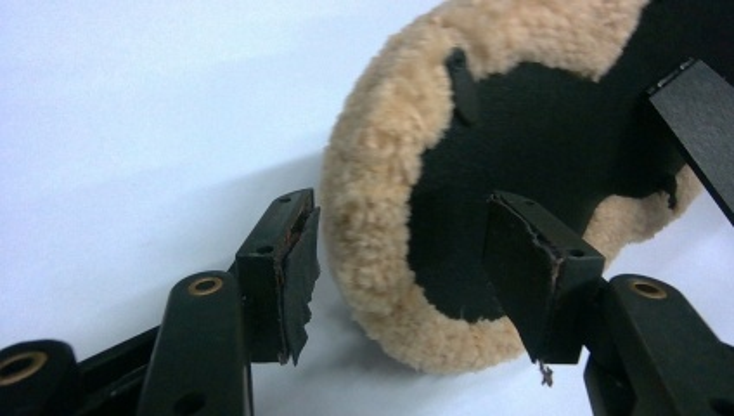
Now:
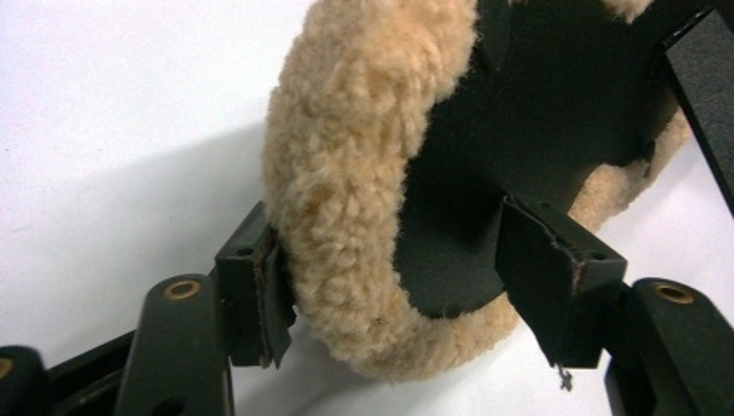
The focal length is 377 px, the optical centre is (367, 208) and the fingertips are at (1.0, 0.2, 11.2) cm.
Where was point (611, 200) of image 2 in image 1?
[626, 226]
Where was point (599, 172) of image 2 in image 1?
[608, 202]
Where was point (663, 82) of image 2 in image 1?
[659, 123]
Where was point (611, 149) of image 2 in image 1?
[618, 182]
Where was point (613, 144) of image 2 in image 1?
[619, 178]
